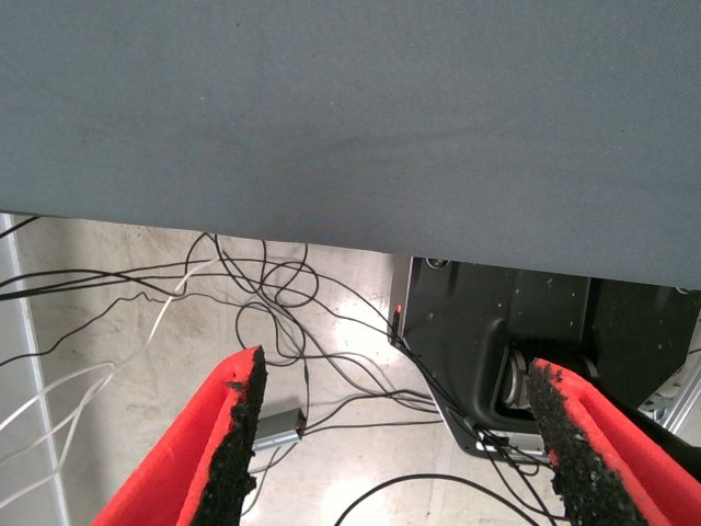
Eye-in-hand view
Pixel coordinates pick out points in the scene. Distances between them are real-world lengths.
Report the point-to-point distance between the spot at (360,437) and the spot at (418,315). Straight line: 2.3 ft.
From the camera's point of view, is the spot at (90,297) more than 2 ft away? yes
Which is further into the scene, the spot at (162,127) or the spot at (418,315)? The spot at (418,315) is further.
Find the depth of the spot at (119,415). 4.8 ft, roughly.
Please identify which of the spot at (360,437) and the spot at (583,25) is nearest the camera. Looks like the spot at (583,25).
